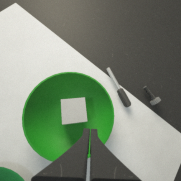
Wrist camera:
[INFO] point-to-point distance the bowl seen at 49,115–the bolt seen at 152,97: 9.3 inches
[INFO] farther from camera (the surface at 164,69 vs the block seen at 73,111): the surface at 164,69
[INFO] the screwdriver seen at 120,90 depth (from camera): 10.9 inches
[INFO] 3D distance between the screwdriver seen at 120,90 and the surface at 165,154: 6.8 inches
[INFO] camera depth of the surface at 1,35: 11.5 inches
